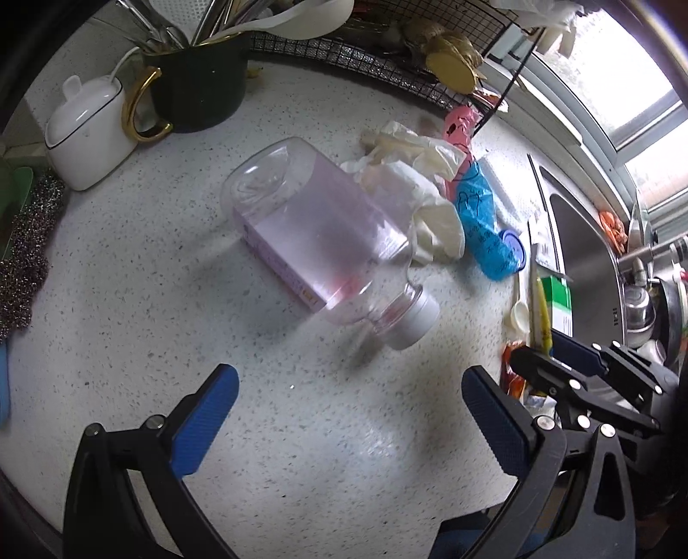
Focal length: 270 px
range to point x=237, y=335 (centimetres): 14
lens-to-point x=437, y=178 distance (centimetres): 18
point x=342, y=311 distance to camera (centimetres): 13
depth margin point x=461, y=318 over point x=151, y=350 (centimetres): 7
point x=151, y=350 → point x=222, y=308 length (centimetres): 6
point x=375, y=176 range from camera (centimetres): 15
